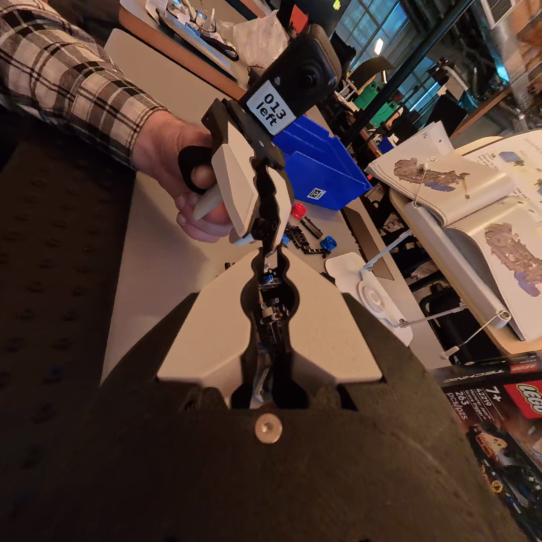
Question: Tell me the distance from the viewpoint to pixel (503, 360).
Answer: It's about 25.3cm away.

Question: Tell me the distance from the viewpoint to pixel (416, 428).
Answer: It's about 5.3cm away.

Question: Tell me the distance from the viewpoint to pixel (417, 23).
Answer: It's about 485.6cm away.

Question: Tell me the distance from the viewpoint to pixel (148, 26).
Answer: It's about 49.8cm away.

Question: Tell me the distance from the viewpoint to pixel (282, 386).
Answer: It's about 21.7cm away.

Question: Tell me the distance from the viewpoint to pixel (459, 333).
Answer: It's about 119.6cm away.

